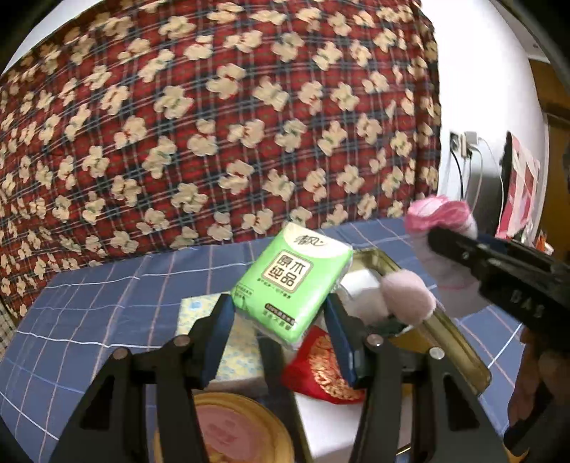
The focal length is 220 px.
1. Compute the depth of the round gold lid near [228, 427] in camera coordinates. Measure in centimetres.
Somewhere near 12.0 centimetres.
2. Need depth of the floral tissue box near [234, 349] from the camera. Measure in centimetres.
Close to 18.9 centimetres.
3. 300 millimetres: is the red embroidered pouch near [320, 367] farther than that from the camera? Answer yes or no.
no
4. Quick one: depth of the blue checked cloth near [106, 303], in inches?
I'd say 12.2 inches.
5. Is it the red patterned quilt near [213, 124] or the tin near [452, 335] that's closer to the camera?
That would be the tin.
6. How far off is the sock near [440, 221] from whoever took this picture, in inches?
Estimated at 4.7 inches.
